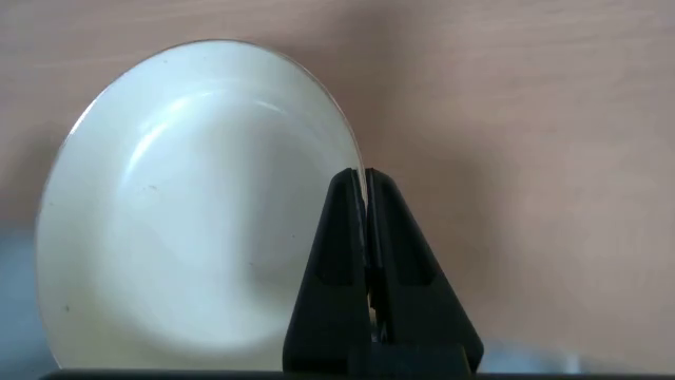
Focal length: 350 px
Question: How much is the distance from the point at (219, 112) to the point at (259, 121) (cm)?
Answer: Best guess: 2.3 cm.

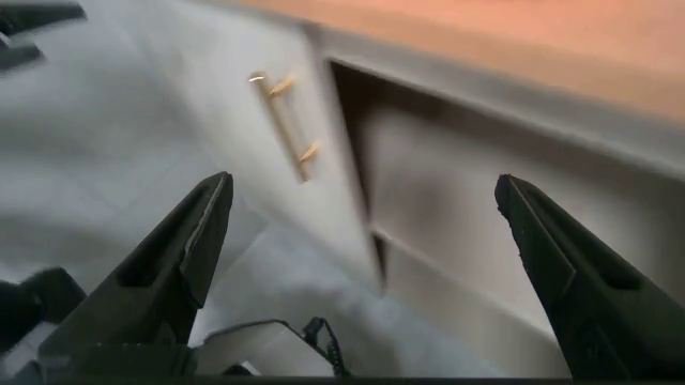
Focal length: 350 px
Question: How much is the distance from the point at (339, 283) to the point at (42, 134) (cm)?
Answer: Best guess: 73.5 cm.

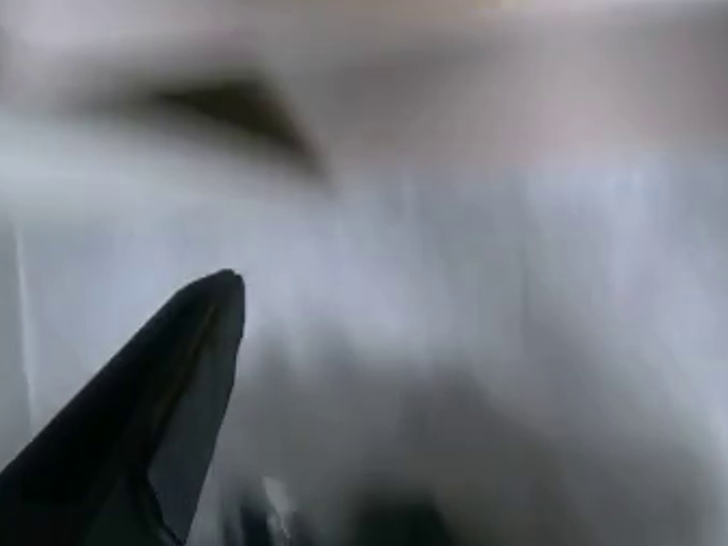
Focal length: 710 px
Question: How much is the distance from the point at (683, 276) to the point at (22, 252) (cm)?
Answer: Best guess: 69.4 cm.

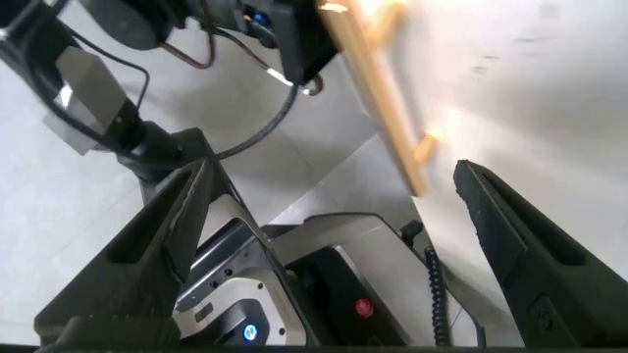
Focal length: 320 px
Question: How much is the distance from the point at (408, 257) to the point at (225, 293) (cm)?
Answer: Best guess: 32.3 cm.

